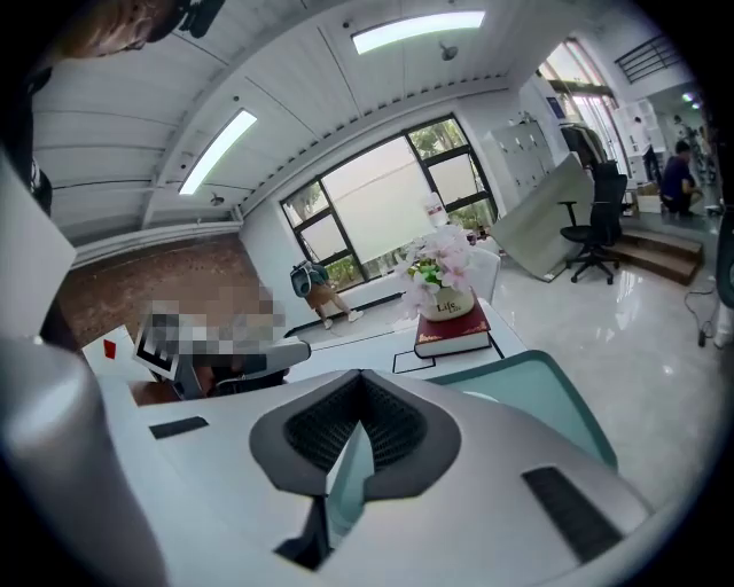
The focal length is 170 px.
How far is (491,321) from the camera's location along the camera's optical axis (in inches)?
14.02

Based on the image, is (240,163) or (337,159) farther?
(337,159)

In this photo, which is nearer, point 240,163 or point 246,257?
point 240,163

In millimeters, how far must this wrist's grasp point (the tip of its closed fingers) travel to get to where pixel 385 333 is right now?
453

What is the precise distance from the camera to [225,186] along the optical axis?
84.17 inches

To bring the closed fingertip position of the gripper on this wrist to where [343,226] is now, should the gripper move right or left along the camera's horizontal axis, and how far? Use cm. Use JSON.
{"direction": "left", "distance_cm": 39.1}

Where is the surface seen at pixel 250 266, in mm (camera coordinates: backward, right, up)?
(-3371, -2498, 482)

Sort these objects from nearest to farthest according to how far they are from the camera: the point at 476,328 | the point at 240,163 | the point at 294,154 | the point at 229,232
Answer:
the point at 476,328 < the point at 240,163 < the point at 294,154 < the point at 229,232

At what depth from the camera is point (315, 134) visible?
209.2 cm

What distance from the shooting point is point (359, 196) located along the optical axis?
2880 mm

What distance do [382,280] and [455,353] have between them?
2710mm

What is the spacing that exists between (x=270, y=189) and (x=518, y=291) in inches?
160.59

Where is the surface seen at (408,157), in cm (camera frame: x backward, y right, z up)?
(-248.4, 74.8, 223.0)

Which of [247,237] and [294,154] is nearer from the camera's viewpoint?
[294,154]

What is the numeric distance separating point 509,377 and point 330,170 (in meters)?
3.57

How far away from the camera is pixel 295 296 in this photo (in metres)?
3.47

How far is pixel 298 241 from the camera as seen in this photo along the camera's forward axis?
329.4 cm

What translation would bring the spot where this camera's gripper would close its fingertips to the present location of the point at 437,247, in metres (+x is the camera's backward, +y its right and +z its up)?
(-0.219, 0.152, 0.136)

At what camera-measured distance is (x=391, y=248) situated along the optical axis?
3.08 m

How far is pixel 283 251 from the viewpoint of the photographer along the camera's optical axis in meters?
3.20

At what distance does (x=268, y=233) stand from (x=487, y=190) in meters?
4.12

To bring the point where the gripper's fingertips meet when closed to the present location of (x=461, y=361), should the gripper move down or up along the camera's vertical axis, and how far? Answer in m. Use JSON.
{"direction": "down", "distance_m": 0.095}

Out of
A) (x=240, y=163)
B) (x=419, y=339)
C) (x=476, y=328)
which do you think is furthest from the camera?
(x=240, y=163)

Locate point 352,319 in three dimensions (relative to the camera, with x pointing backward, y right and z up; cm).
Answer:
(-299.6, -21.4, -54.0)

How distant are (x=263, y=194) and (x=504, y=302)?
409.2cm

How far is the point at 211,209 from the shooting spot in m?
2.45

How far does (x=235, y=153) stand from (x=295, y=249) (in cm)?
190.2
